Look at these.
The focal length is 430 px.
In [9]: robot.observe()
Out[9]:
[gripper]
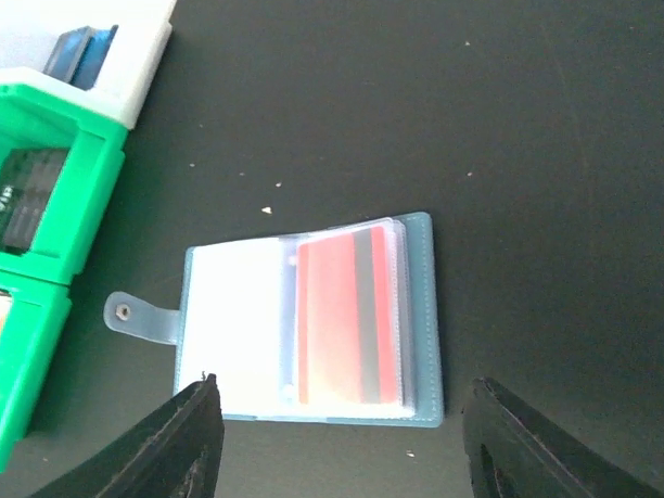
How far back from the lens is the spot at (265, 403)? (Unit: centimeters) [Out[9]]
approx. 22.0 cm

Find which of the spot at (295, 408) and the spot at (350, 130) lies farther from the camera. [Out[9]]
the spot at (350, 130)

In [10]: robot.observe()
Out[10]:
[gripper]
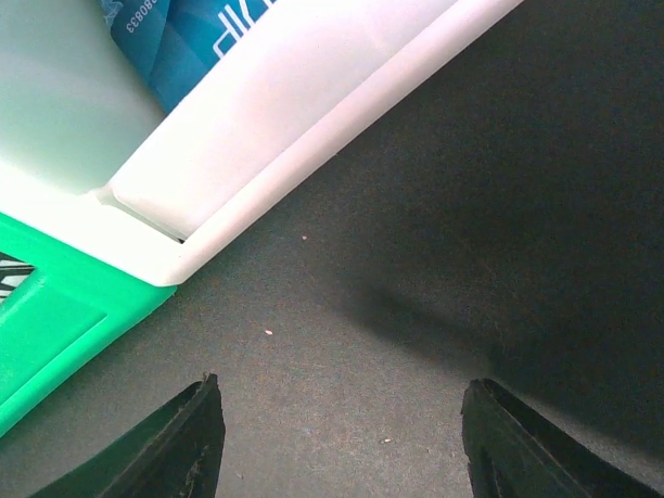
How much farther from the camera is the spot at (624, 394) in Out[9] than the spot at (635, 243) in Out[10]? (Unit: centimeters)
7.7 cm

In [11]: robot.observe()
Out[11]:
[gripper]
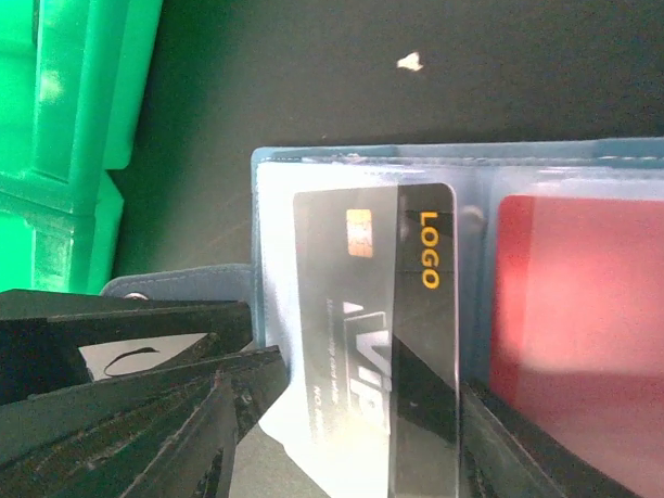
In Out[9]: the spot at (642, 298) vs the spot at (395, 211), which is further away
the spot at (395, 211)

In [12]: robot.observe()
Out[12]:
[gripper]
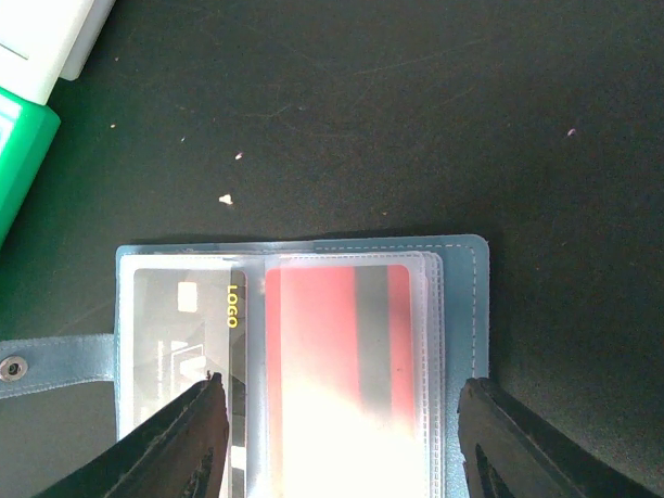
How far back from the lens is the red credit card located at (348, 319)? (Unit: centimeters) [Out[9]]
approx. 21.4 cm

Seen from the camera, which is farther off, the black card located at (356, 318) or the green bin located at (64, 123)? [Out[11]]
the green bin

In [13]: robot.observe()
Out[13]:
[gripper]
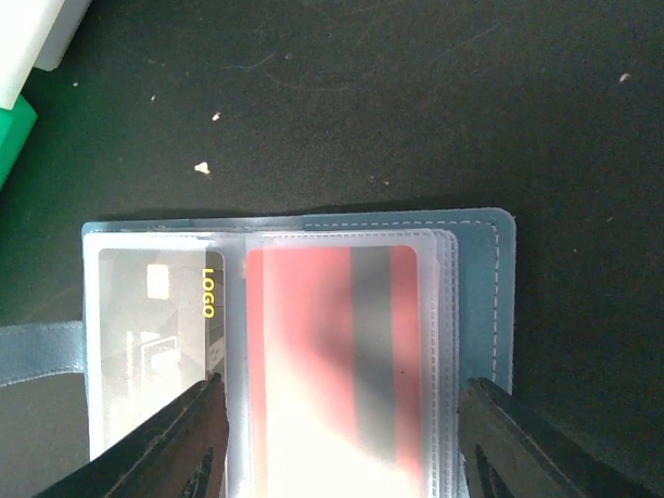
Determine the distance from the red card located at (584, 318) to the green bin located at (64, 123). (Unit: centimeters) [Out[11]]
approx. 18.6 cm

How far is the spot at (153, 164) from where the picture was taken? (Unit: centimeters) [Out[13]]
approx. 15.7 cm

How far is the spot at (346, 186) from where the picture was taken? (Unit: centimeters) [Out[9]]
approx. 25.1 cm

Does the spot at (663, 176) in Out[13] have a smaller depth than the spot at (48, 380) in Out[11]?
yes

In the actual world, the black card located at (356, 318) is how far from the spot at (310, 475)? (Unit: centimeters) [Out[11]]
approx. 6.0 cm

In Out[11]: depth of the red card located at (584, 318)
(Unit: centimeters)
approx. 6.8 cm

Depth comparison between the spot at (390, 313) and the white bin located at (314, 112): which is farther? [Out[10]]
the spot at (390, 313)

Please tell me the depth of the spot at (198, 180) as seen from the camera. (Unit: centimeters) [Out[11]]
approx. 17.6 cm

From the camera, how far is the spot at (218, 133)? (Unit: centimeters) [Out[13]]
approx. 14.4 cm

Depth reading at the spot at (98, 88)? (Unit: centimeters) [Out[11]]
approx. 15.8 cm

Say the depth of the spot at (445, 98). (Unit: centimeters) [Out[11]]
approx. 9.5 cm

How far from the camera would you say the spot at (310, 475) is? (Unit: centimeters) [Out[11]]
approx. 12.7 cm

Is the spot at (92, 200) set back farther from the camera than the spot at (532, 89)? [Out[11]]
yes

